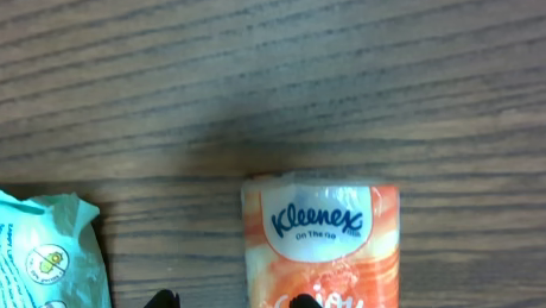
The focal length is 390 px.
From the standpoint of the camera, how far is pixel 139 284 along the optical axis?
0.149 metres

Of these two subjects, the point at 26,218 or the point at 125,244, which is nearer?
the point at 26,218

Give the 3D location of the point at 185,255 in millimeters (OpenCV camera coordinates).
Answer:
(-35, 40, 149)

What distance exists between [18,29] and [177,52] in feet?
0.209

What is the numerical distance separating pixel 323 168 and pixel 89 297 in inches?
3.90

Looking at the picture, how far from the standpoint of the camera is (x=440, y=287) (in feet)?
0.504

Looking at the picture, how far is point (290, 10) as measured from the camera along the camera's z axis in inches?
5.78

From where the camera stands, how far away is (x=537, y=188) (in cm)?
15.3

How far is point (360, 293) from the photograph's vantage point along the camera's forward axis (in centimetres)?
12.0

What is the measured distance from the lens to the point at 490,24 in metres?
0.150

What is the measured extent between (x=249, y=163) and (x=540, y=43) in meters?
0.115

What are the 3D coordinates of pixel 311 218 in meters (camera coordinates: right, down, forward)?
(0.011, 0.020, 0.118)

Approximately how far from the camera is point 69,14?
14.4 centimetres

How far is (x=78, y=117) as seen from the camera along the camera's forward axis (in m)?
0.145

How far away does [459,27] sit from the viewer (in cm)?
15.0

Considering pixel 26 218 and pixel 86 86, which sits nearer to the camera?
pixel 26 218

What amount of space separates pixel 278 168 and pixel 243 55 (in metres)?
0.045

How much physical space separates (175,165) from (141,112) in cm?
2.4

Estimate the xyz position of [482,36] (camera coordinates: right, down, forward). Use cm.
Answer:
(7.7, -4.3, 15.0)

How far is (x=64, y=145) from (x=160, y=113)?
0.134ft

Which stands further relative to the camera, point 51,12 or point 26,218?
point 51,12
